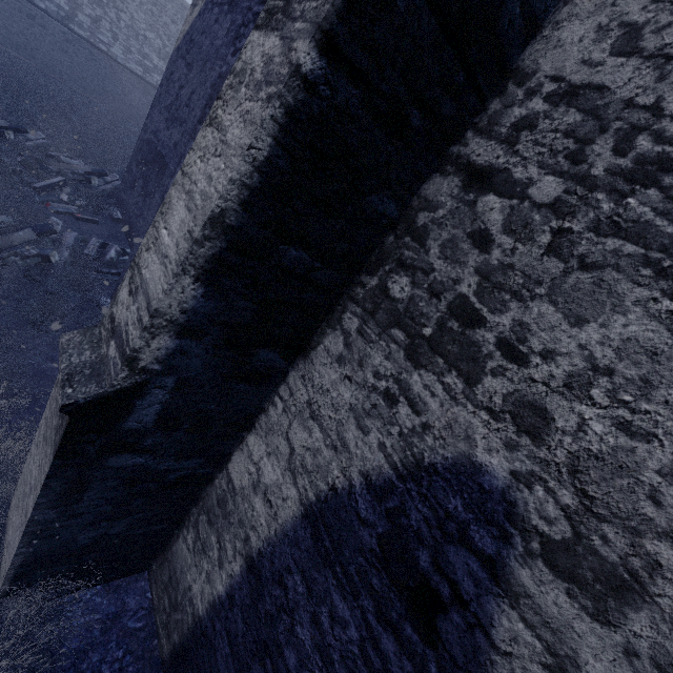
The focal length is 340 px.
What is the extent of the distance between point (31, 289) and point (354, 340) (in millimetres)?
5428

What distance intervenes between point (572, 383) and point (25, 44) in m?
31.4

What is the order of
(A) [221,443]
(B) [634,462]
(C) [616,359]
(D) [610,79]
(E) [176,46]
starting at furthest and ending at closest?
(E) [176,46] > (A) [221,443] > (D) [610,79] > (C) [616,359] > (B) [634,462]

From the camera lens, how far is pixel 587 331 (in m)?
1.34

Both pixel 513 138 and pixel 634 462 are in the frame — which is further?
pixel 513 138

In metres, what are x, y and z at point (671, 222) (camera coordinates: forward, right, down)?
(1.23, 1.22, -0.42)

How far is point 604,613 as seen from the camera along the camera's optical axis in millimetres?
1159

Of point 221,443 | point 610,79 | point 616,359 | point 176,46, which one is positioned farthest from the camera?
point 176,46

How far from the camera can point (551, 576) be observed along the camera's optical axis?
1271mm

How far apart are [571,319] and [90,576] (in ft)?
13.3

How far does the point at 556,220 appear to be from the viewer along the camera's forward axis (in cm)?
148

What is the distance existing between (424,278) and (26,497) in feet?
9.78

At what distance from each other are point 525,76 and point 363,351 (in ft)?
5.43

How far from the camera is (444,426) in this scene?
5.40 feet

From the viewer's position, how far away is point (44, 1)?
19078mm

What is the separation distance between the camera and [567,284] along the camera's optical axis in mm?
1412

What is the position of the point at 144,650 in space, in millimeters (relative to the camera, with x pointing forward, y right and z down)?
(2893, -1650, 2698)

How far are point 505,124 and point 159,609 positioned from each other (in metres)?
4.55

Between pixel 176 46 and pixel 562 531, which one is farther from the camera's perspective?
pixel 176 46

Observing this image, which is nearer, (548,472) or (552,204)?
(548,472)

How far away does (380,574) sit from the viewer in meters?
1.72

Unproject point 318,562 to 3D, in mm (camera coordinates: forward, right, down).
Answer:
(1996, -109, 1338)

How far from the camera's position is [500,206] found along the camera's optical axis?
1.66 m
